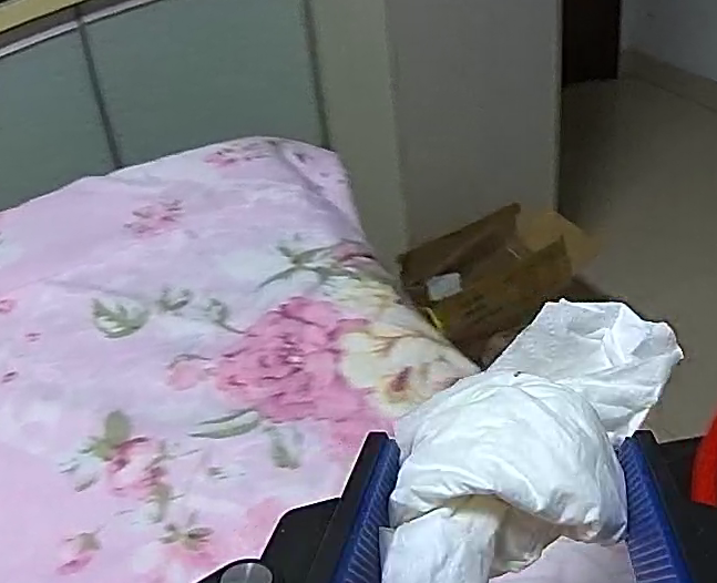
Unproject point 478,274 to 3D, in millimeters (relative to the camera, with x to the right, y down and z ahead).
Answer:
(191, -28, 1086)

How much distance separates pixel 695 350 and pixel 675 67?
137.6 centimetres

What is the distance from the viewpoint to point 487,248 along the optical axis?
3.880 feet

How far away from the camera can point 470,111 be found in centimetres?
104.5

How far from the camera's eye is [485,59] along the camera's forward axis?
1.004 metres

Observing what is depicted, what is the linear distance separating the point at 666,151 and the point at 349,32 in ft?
3.962

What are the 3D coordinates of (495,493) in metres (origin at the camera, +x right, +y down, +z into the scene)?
(0.020, 0.031, 0.099)

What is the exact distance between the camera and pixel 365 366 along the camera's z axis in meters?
0.312

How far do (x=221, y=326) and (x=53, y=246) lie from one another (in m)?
0.175

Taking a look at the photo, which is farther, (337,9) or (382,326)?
(337,9)

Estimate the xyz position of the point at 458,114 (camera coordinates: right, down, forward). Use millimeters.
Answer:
(151, -277, 1039)

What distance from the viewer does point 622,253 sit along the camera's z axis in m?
1.456

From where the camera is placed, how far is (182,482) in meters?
0.270

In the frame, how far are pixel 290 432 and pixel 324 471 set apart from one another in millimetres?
26

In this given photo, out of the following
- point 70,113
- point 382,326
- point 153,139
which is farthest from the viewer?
point 153,139

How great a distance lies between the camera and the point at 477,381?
0.401 feet

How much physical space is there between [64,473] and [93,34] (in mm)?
883

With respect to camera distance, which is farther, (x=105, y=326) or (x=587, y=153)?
(x=587, y=153)

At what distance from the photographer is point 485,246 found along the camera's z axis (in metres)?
1.183

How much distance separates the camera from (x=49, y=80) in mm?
971

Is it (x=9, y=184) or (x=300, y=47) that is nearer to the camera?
(x=9, y=184)

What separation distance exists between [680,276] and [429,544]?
143.8 cm

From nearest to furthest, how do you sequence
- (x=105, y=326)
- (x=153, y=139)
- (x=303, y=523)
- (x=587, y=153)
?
(x=303, y=523) < (x=105, y=326) < (x=153, y=139) < (x=587, y=153)
